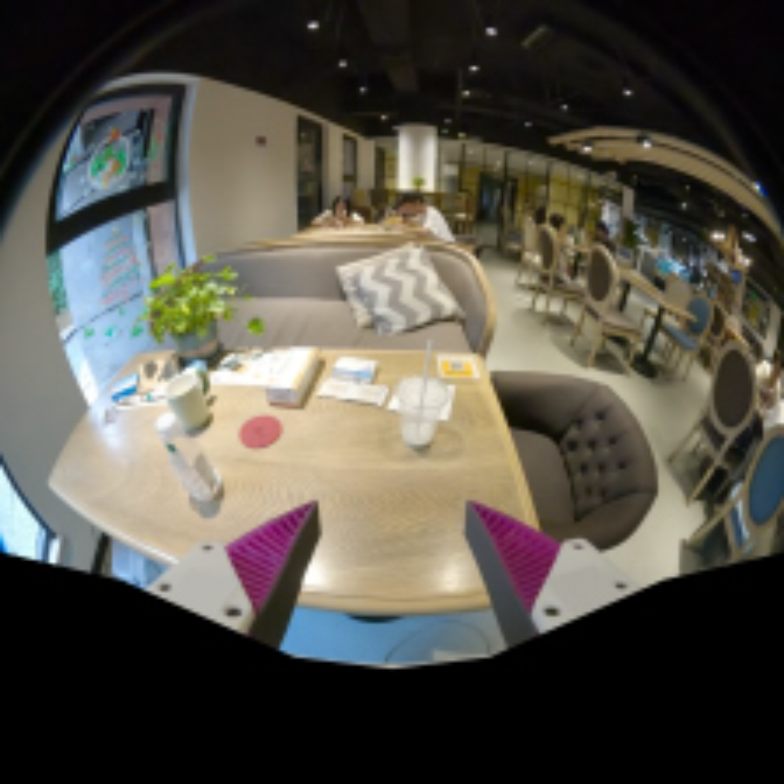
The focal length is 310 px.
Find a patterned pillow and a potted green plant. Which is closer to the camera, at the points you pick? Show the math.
Patterned pillow: at (397, 288), depth ≈ 133.9 cm
Potted green plant: at (194, 309), depth ≈ 63.8 cm
Compare the depths: 63.8 < 133.9
Answer: potted green plant
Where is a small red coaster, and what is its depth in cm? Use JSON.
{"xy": [260, 432], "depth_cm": 55.7}
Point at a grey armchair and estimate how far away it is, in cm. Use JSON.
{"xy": [582, 449], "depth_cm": 77.9}
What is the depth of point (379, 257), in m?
1.44
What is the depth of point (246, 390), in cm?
66.0
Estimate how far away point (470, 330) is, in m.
1.31
